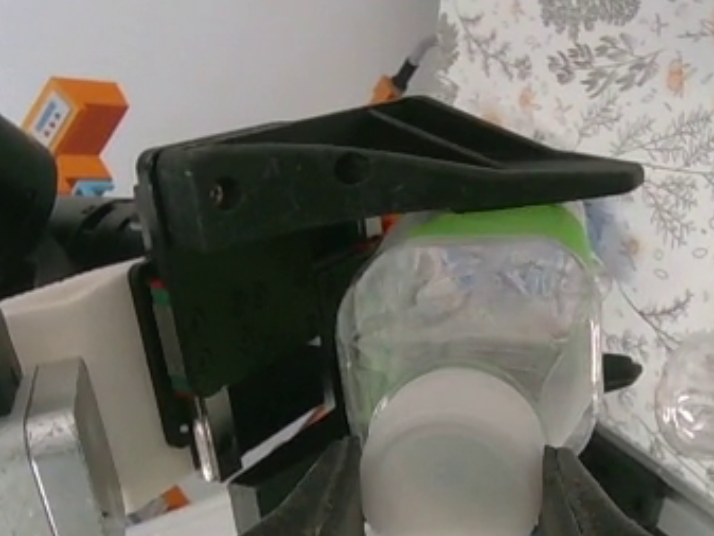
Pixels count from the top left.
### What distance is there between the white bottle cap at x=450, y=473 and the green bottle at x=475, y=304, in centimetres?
4.8 centimetres

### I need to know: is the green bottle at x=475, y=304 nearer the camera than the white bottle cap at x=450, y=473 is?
no

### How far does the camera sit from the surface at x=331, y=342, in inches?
9.8 inches

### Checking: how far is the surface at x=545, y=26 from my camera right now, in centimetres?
57.0 centimetres

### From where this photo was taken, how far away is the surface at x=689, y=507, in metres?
0.448 metres

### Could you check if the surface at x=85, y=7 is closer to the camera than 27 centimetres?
no

